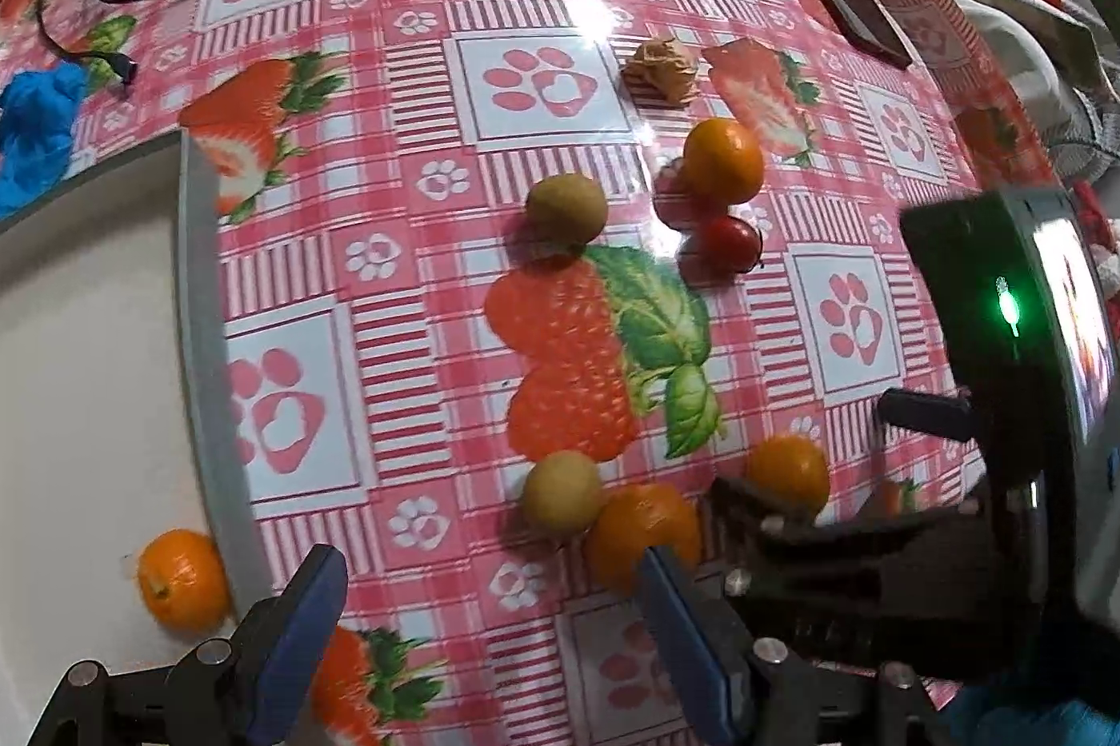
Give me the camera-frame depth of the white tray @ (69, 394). That's 16.5 cm.
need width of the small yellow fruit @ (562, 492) Around 2.7 cm, I'd say.
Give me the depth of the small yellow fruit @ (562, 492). That's 15.9 cm.
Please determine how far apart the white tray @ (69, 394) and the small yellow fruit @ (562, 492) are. Straight line: 22.1 cm.
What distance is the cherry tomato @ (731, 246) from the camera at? Estimated at 17.3 cm.
